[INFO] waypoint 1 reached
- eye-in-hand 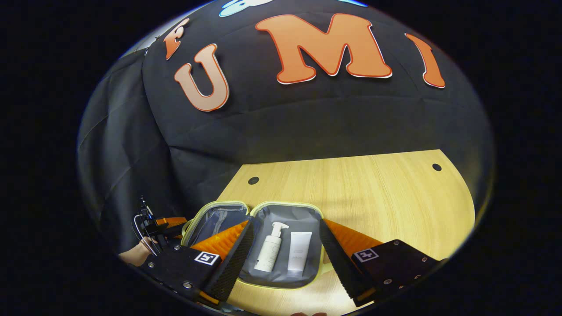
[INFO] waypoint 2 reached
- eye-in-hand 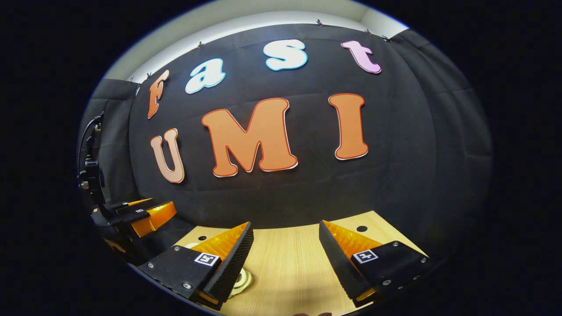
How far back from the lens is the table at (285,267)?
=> 15.5 inches
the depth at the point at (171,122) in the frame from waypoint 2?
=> 20.0 inches
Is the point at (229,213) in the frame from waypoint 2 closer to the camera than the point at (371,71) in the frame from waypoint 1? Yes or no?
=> no
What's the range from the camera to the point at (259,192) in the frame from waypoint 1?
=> 22.4 inches
